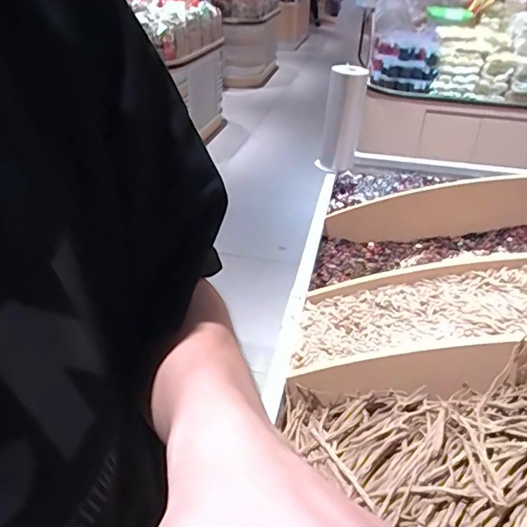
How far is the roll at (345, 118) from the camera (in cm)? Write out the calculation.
Endpoints: (351, 64), (332, 172)
Physical size ≈ 27.3 cm
Apparent size = √((351 - 332)² + (172 - 64)²) = 110 px
Focal length ≈ 500 px
Distance = focal length × physical size / apparent size = 500 × 27.3 / 110 = 124.1 cm
